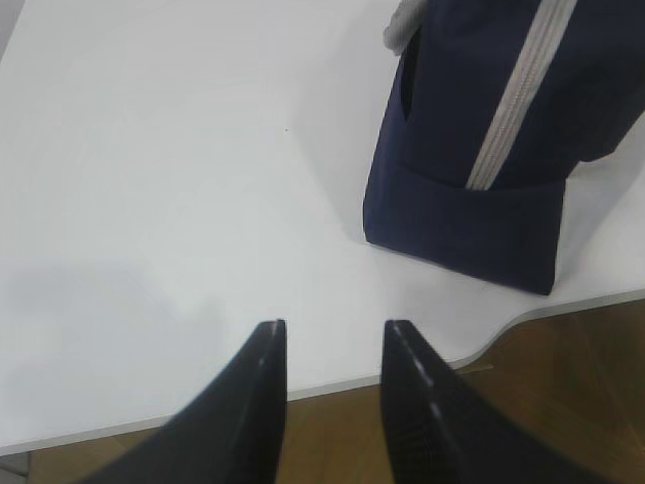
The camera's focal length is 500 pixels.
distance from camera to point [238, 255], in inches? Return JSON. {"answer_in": 15.8}
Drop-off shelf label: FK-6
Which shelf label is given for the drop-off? The drop-off shelf label is FK-6.
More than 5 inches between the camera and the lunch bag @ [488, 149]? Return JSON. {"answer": true}
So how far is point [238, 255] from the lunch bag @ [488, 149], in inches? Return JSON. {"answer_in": 8.3}
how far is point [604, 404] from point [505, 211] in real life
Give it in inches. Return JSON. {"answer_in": 38.9}
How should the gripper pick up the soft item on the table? Pinch a fold of fabric gently.
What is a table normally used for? It gives a flat surface for putting things on or working at.
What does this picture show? A navy fabric item with a light grey strip lies on a white tabletop above a brown floor, with two dark gripper fingers at the bottom of the view.
